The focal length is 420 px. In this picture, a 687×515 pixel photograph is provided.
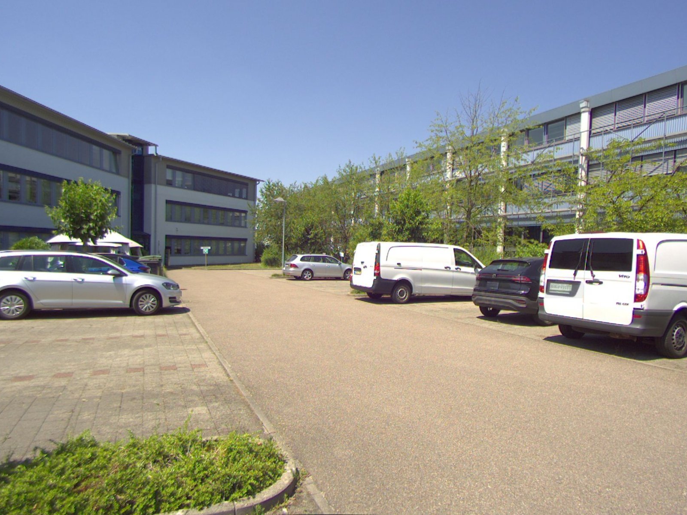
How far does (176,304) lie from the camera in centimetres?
1156

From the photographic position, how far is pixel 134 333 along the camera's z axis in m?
7.51

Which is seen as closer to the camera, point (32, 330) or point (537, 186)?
point (32, 330)

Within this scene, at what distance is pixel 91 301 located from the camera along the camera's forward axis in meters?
9.49

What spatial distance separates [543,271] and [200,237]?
41.0m

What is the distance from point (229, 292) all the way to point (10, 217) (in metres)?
17.3

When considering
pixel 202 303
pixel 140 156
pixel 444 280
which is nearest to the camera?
pixel 202 303

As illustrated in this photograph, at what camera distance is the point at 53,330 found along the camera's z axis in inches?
296

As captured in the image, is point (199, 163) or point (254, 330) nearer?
point (254, 330)

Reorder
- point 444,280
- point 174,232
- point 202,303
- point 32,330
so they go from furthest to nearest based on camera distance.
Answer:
point 174,232
point 444,280
point 202,303
point 32,330

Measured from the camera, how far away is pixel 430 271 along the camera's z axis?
45.0 feet

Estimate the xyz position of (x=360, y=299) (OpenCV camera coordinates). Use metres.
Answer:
(0.53, 1.26, 13.25)

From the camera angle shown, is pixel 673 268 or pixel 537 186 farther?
pixel 537 186

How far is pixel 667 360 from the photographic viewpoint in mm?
6211

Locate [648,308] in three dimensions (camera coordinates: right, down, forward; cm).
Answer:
(448, 73, 638)

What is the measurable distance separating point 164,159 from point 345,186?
17.2 m

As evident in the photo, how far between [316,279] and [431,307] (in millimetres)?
10747

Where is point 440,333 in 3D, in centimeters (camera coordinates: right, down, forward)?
(183, 138, 806)

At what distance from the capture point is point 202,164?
43.0 meters

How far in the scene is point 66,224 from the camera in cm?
1141

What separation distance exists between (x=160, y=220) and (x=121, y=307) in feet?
103

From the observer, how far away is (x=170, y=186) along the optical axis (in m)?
40.2

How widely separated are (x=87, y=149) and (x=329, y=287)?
78.3 ft
